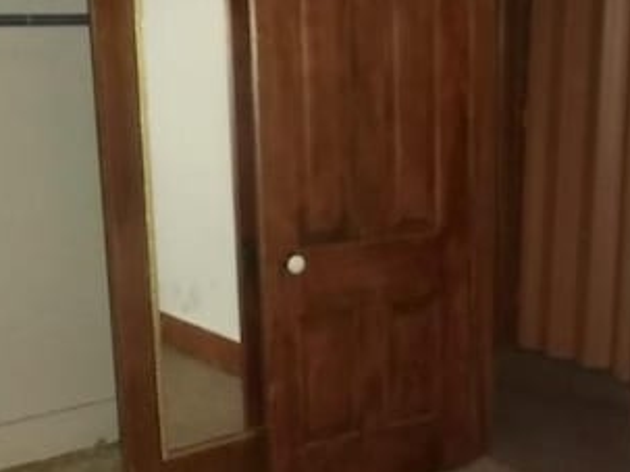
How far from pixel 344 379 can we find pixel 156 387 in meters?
0.62

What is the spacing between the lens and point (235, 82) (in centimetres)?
344

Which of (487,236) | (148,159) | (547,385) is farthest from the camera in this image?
(547,385)

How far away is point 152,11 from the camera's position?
324 centimetres

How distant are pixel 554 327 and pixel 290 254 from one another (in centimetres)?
208

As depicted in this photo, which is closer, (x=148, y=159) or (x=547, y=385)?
(x=148, y=159)

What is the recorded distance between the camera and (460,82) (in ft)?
12.0

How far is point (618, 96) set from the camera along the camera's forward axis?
15.4ft

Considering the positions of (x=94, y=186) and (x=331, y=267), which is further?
(x=94, y=186)

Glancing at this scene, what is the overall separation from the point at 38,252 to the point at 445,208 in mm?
1475

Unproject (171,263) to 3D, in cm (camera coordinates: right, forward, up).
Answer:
(-43, 343, -8)

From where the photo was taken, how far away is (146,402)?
3322 millimetres

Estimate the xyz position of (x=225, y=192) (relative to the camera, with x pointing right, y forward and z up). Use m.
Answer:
(-0.28, 3.53, 0.13)

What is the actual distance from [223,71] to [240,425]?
112 cm

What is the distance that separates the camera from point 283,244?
3.39m

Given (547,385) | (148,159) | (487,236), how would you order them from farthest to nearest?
(547,385) > (487,236) > (148,159)

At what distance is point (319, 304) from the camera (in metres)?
3.50

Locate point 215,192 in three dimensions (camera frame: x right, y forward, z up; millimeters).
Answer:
(-307, 3515, 134)

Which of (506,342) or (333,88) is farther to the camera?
(506,342)

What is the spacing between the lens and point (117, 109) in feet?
10.3

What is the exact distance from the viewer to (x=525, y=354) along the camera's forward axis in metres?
5.22

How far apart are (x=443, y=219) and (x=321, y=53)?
2.35 feet

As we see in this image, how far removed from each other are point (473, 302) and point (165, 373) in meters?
1.11
